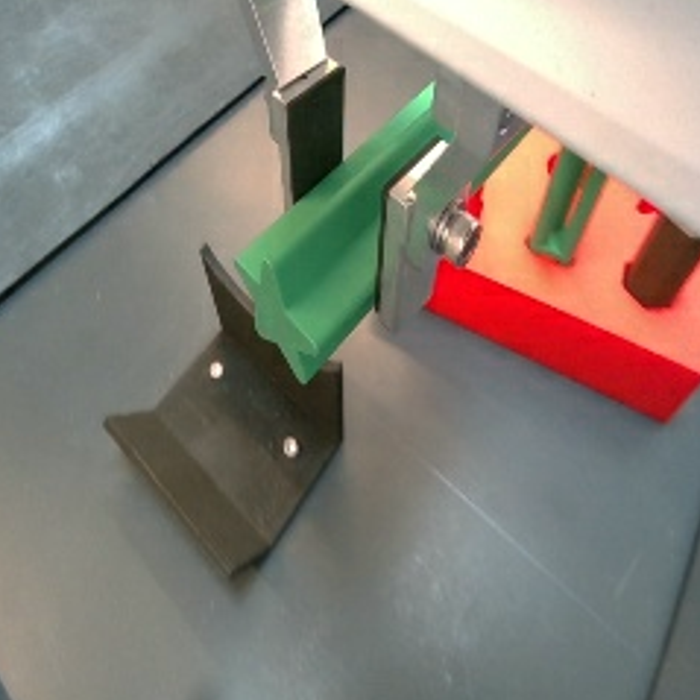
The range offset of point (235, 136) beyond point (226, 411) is 0.14 meters.
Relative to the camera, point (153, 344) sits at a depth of 0.36 meters.
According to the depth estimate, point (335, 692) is 0.26 meters from the camera.
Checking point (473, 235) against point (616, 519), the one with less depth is point (473, 235).
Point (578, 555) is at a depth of 0.29 meters.
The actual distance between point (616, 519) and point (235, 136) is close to 0.42 meters.
